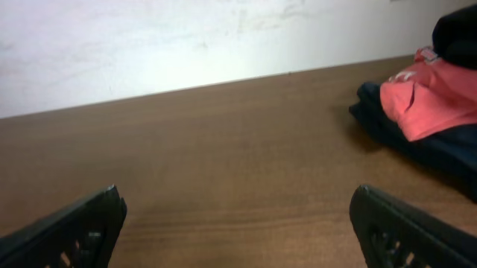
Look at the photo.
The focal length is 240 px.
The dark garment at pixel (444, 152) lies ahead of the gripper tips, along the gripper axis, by 6.1 in.
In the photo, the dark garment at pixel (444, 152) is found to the right of the gripper.
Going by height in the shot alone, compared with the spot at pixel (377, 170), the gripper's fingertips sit lower.
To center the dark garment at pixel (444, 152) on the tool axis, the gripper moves 8.7 in to the right and 2.1 in down.
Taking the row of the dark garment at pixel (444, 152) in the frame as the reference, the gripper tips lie below it.
